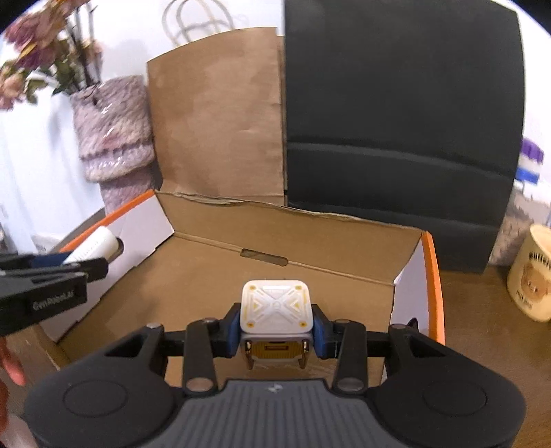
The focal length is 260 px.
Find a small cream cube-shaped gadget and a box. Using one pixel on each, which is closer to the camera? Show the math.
Small cream cube-shaped gadget: pixel (274, 307), depth ≈ 12.7 cm
Box: pixel (374, 274), depth ≈ 24.9 cm
Comparison: 12.7 < 24.9
Closer to the camera: small cream cube-shaped gadget
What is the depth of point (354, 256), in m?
0.25
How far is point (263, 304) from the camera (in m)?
0.13
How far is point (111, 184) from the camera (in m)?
0.33
